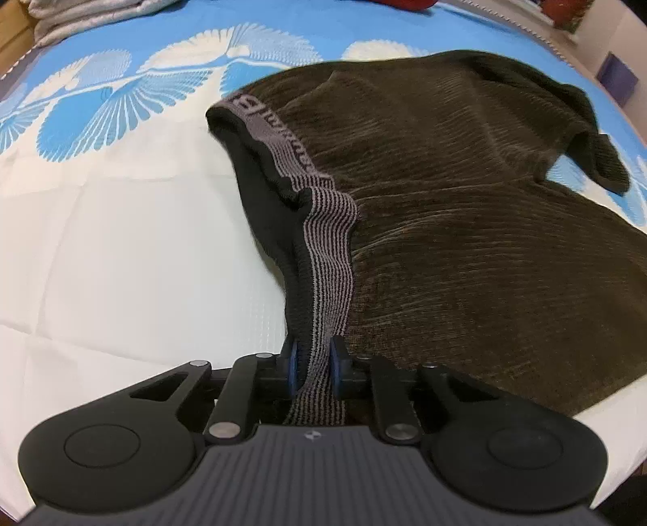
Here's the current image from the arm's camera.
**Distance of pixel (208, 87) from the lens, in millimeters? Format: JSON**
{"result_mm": 308}

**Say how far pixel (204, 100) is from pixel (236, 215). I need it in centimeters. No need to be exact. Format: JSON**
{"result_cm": 18}

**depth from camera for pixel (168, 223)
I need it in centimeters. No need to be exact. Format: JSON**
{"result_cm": 23}

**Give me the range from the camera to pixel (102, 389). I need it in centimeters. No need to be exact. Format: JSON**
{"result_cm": 17}

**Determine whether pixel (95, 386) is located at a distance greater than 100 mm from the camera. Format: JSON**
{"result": true}

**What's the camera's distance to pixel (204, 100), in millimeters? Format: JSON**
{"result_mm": 296}

